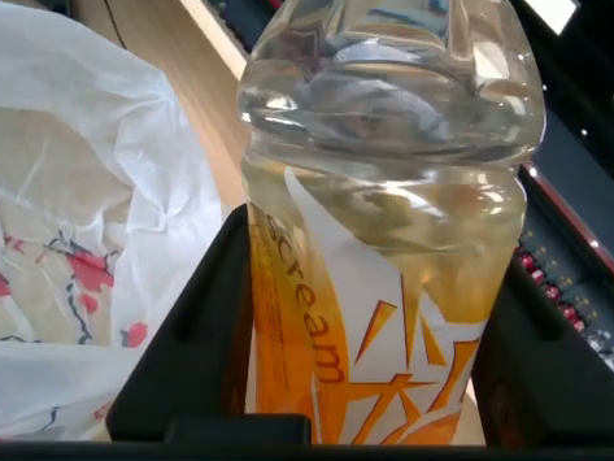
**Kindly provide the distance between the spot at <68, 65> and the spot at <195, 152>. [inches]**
4.4 inches

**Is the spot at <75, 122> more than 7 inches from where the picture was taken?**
yes

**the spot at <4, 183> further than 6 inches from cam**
yes

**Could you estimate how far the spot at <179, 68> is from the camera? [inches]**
22.9 inches

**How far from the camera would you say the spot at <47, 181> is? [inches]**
13.6 inches

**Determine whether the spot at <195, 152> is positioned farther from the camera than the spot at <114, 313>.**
yes

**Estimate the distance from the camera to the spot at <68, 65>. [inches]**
12.4 inches

